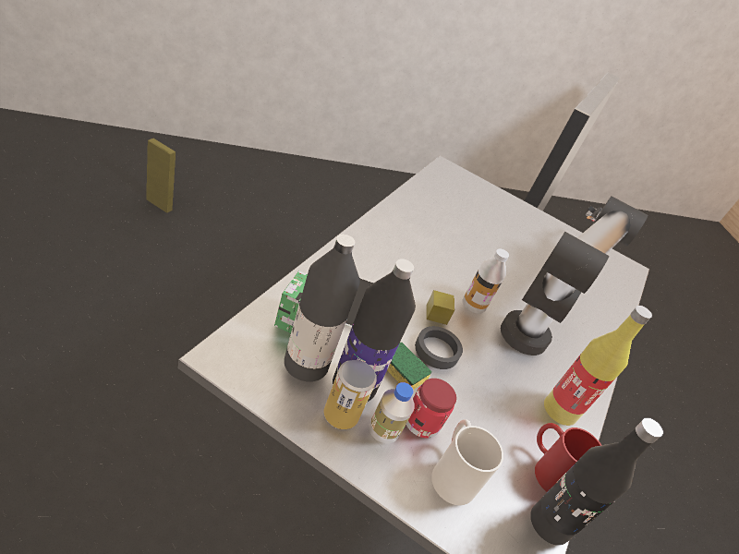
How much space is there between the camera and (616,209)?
1359 millimetres

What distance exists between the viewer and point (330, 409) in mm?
998

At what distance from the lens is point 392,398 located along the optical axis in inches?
38.22

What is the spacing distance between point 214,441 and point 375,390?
3.530 ft

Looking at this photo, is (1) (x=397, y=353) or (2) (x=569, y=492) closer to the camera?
(2) (x=569, y=492)

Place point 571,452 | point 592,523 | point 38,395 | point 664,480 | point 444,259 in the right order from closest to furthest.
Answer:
point 571,452 < point 444,259 < point 38,395 < point 592,523 < point 664,480

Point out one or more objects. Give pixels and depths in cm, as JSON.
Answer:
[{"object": "mug", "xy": [460, 475], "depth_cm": 92.1}, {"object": "bottle", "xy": [322, 312], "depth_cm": 95.2}]

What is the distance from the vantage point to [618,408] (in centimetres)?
257.8

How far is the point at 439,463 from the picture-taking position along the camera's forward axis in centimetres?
97.7

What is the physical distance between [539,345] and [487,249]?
14.47 inches

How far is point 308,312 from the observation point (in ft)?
3.167

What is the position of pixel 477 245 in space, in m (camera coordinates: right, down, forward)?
(0.293, -0.087, 1.562)

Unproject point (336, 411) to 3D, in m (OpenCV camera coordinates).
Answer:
(-0.056, 0.231, 0.986)

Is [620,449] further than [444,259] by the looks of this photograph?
No

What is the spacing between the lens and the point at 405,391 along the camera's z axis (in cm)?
96.3

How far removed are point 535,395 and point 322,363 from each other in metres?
0.472

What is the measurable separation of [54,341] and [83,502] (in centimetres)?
63.4

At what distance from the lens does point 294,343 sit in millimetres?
1030
